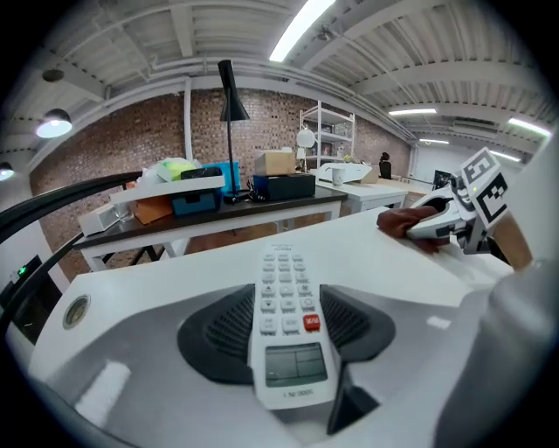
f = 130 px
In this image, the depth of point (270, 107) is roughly 79.8in.
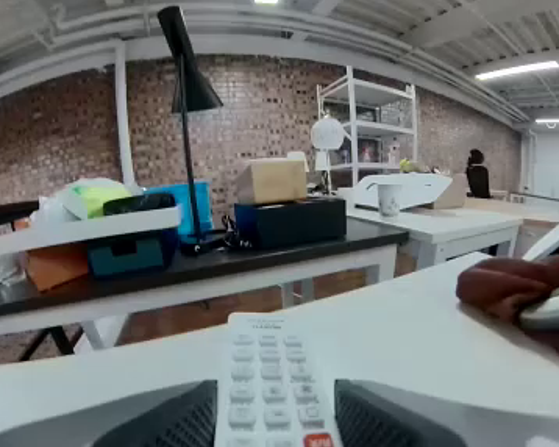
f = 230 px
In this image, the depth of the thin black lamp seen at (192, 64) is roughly 18.6in.
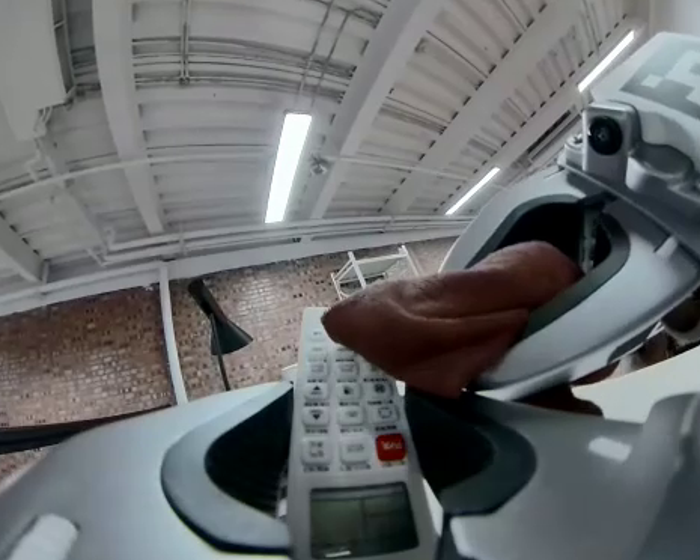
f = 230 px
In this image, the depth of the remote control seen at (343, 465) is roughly 2.6in.
